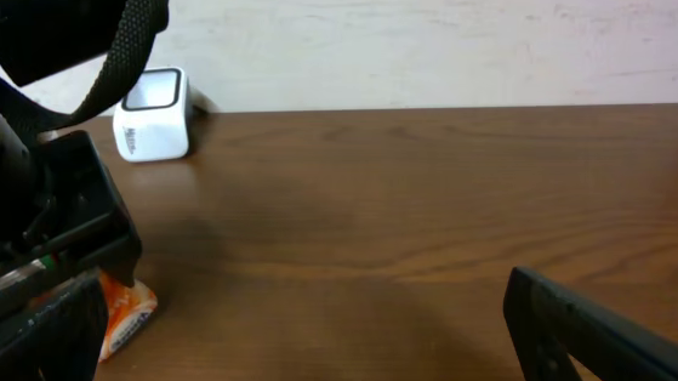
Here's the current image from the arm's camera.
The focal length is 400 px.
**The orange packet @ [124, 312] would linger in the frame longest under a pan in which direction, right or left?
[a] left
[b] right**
[a] left

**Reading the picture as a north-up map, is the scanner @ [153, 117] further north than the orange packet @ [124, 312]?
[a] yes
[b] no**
[a] yes

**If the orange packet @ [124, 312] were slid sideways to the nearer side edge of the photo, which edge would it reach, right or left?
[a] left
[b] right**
[a] left

